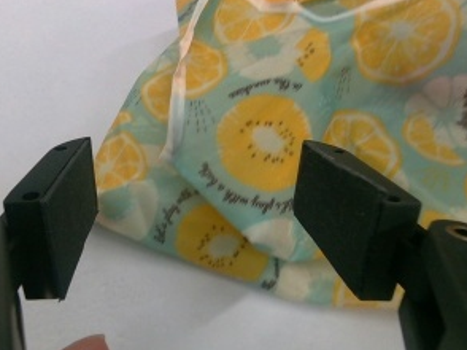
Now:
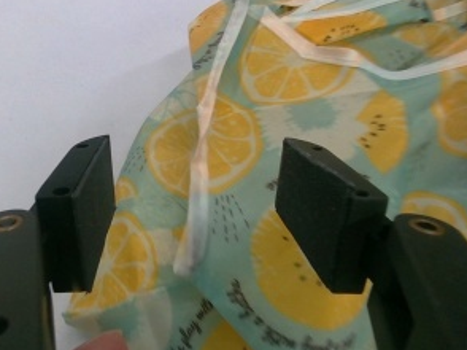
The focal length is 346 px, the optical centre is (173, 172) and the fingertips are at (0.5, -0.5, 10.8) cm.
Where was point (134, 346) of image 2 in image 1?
[126, 223]
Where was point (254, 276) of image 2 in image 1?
[219, 158]
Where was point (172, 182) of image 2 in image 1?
[160, 112]
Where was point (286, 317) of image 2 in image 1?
[241, 182]
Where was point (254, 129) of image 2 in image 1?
[222, 61]
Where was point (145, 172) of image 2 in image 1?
[139, 105]
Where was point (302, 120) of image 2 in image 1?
[257, 51]
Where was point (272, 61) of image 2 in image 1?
[237, 15]
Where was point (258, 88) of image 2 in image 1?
[226, 34]
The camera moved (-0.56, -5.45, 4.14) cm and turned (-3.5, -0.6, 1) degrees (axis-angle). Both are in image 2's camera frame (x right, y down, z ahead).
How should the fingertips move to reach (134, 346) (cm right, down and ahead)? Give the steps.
Match in image 1: (126, 223)
Lens distortion: small
Without the rotation = (126, 223) rotated by (3.5, 0.6, -1) degrees = (131, 202)
Disparity in y = 202 - 346 = -144 px
Pixels from centre = 202 - 172 = 30 px
Depth = (focal length · move down - pixels from centre · move ahead) / disparity = (346 · (-5.45) - 30 · 4.14) / (-144) = (-1885.7 - 124.2) / (-144) = -2009.9 / (-144) = 14.0 cm
Right of the camera = (x - centre x) · depth / focal length = (134 - 173) · 14.0 / 346 = -1.6 cm
Down from the camera = (y - centre y) · depth / focal length = (346 - 172) · 14.0 / 346 = 7.0 cm
Offset = (right, down, depth) - fingertips = (-1.6, 7.0, 14.0) - (0.5, -0.5, 10.8) = (-2.1, 7.5, 3.2) cm
Between the fingers? no
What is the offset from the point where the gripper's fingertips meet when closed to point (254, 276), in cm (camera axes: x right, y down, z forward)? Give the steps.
Match in image 1: (219, 158)
Lens distortion: small
Without the rotation = (219, 158) rotated by (3.5, 0.6, -1) degrees = (222, 136)
Disparity in y = 136 - 276 = -140 px
Pixels from centre = 136 - 172 = -36 px
Depth = (focal length · move down - pixels from centre · move ahead) / disparity = (346 · (-5.45) - (-36) · 4.14) / (-140) = (-1885.7 - (-149.04)) / (-140) = -1736.66 / (-140) = 12.4 cm
Right of the camera = (x - centre x) · depth / focal length = (254 - 173) · 12.4 / 346 = 2.9 cm
Down from the camera = (y - centre y) · depth / focal length = (276 - 172) · 12.4 / 346 = 3.7 cm
Offset = (right, down, depth) - fingertips = (2.9, 3.7, 12.4) - (0.5, -0.5, 10.8) = (2.4, 4.2, 1.6) cm
Between the fingers? no
